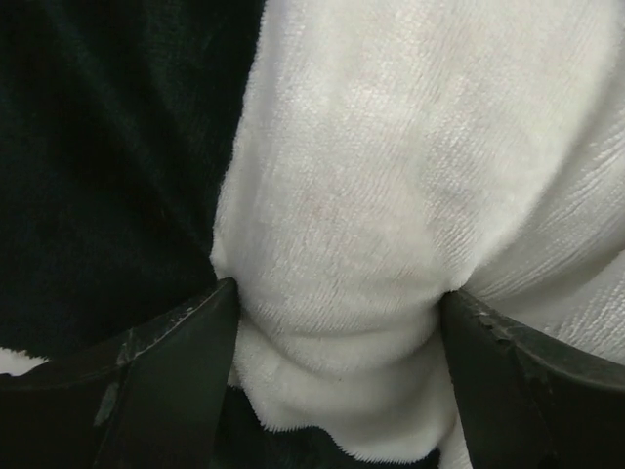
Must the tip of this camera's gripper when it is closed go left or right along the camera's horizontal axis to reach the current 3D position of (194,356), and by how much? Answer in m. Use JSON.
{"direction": "left", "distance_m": 0.038}

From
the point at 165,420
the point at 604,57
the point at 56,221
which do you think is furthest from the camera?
the point at 56,221

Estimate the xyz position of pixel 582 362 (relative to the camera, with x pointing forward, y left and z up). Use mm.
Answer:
(73, -49, -23)

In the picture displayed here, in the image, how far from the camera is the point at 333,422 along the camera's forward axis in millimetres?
139

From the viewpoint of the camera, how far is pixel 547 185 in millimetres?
118

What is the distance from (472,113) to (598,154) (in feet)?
0.131

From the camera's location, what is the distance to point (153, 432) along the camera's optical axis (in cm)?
8.4

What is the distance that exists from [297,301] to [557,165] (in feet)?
0.280

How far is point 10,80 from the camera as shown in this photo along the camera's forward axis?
0.421 ft

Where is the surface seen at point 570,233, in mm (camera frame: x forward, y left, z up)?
(119, -77, 0)

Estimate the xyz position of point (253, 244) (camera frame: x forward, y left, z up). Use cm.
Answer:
(12.4, 1.7, -0.3)

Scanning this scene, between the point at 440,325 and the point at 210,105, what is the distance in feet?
0.328

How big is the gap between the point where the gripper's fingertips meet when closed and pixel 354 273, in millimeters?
30

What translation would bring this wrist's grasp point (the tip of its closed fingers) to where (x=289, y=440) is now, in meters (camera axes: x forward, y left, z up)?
(0.007, 0.017, -0.057)

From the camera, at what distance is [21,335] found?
148 millimetres

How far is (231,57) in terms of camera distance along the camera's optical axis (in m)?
0.119

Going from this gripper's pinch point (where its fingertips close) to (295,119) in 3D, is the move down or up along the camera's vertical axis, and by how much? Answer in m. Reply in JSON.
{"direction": "up", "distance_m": 0.049}

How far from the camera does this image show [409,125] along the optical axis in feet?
0.367

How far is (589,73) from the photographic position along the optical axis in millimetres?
112

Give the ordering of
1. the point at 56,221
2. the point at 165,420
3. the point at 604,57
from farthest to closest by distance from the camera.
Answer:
the point at 56,221 > the point at 604,57 > the point at 165,420

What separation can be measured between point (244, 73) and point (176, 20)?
0.90 inches

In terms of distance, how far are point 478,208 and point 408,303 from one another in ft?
0.112

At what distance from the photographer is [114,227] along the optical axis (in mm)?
136

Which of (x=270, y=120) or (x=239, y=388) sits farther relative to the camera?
(x=239, y=388)

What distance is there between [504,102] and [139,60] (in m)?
0.102

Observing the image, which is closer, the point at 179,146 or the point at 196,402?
the point at 196,402

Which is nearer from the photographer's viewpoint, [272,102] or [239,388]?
[272,102]
